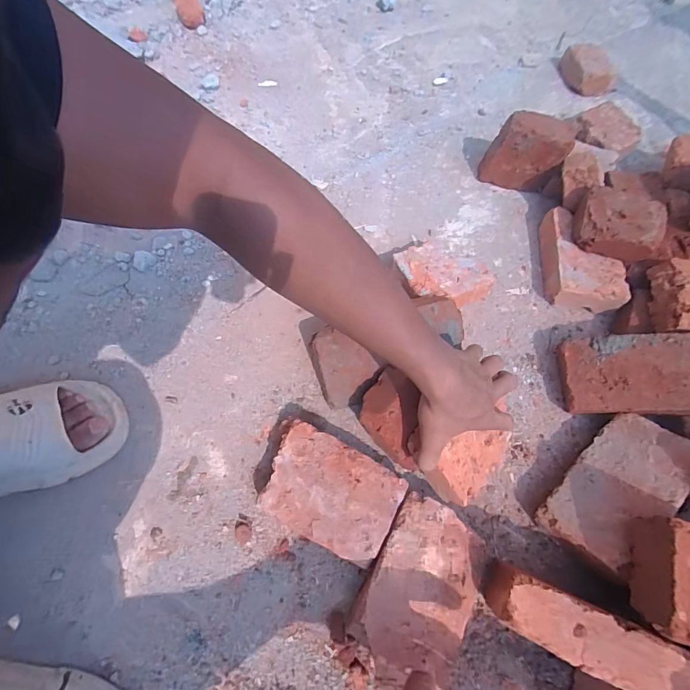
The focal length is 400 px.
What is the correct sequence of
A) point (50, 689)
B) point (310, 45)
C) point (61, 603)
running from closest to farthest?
1. point (50, 689)
2. point (61, 603)
3. point (310, 45)

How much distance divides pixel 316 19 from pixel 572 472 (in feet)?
3.20

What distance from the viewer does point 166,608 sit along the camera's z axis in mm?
431

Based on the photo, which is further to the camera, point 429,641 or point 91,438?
point 91,438

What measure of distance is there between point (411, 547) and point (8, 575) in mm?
429

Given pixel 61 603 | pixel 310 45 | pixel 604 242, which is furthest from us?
pixel 310 45

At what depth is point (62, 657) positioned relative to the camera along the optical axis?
0.40 m

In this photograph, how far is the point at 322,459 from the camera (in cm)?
45.5

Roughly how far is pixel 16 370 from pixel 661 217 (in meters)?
0.89

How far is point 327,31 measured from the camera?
833 mm

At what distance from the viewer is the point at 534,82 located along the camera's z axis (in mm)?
799

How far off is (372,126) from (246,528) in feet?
2.26

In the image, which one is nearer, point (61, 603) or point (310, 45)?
point (61, 603)

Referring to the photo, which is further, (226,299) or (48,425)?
(226,299)

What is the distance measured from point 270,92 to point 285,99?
0.145 ft

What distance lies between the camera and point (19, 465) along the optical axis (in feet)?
1.43

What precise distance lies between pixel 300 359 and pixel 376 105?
0.53 m

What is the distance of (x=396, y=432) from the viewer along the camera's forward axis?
0.44m

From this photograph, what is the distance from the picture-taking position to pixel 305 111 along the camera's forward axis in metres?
0.76

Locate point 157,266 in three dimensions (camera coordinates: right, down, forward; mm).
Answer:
(-280, -117, 603)

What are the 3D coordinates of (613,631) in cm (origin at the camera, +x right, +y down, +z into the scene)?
(23.3, 24.9, 35.0)

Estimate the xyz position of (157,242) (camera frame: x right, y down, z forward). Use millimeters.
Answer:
(-290, -159, 623)

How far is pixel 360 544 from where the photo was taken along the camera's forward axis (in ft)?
1.39
